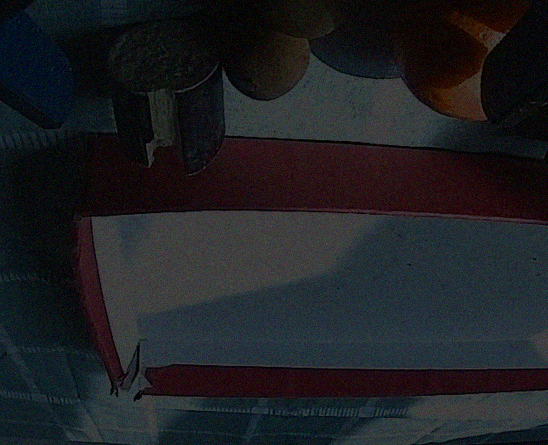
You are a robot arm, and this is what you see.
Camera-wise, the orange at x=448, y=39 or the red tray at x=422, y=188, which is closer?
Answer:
orange
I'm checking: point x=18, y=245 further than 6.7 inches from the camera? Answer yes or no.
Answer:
Yes
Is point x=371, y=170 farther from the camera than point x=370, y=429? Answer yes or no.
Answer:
No
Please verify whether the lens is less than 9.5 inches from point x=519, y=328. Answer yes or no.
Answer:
No
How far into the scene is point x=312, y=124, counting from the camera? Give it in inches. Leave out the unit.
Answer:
9.0
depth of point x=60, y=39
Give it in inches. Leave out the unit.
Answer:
7.3
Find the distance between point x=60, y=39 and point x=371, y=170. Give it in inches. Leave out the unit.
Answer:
4.5
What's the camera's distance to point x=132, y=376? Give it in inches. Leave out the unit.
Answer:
14.4
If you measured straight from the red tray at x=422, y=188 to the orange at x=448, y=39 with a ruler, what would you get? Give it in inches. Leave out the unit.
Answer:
2.9
